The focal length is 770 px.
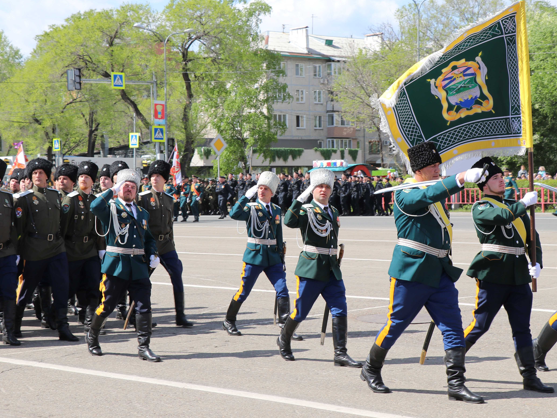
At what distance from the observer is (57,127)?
186 feet

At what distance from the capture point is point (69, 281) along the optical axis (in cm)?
936

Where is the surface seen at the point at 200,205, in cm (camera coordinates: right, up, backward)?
(-349, 17, -3471)

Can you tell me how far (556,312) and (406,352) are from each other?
154 cm

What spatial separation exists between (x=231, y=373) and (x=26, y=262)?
10.8ft

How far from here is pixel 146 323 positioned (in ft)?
24.6

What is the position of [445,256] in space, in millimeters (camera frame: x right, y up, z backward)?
(1271, -365, -5867)

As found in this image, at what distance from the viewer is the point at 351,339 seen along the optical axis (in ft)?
27.0

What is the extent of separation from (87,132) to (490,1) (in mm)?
30270

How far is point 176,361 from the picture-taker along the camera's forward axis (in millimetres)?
7423

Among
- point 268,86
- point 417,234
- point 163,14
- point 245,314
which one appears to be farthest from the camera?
point 268,86

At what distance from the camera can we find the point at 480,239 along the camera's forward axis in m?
6.30

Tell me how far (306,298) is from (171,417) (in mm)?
2056

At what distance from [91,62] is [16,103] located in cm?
871

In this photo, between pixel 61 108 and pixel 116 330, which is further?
pixel 61 108

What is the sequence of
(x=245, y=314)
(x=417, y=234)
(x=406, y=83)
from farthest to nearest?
(x=245, y=314) > (x=406, y=83) > (x=417, y=234)

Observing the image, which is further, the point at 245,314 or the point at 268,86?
the point at 268,86

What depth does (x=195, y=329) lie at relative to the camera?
911cm

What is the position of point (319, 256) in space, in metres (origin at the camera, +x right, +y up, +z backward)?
(0.38, -0.44, -7.15)

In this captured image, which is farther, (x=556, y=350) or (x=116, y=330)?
(x=116, y=330)

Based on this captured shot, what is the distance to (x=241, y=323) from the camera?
9.47 metres

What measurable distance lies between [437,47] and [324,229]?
145 ft

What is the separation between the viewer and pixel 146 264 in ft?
25.6
